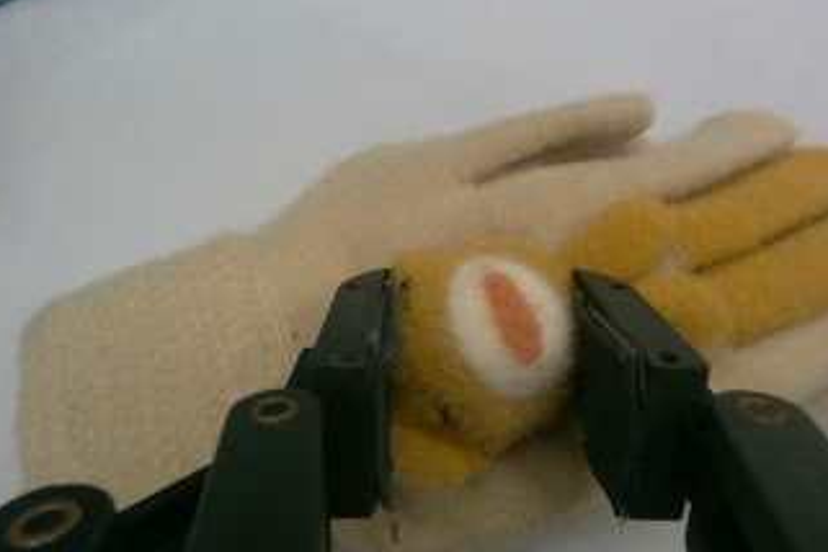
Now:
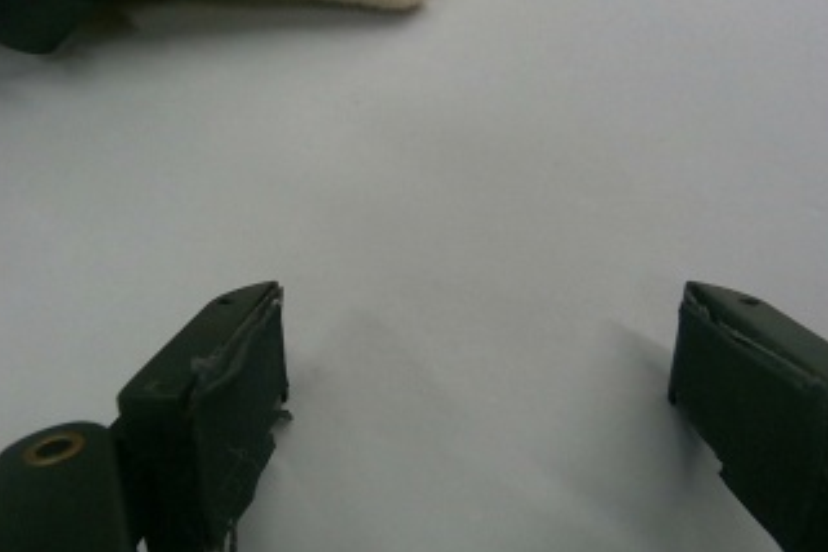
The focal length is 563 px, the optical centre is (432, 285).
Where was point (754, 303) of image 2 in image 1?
on the gripper
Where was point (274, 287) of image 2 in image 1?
on the gripper
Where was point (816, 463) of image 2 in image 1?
on the gripper
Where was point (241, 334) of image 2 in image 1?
on the gripper
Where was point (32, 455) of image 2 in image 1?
on the gripper
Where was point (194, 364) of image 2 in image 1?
on the gripper
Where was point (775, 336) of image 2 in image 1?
on the gripper
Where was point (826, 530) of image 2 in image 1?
on the gripper
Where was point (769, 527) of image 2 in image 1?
on the gripper
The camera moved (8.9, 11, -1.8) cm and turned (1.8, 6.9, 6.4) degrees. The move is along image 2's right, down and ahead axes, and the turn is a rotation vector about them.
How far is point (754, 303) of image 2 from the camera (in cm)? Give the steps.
Same point in image 1: it moves with the camera, so can't triangulate
Depth by eye ≈ 8.5 cm
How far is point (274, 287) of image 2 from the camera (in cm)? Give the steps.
Same point in image 1: it moves with the camera, so can't triangulate
Depth by eye ≈ 9.2 cm
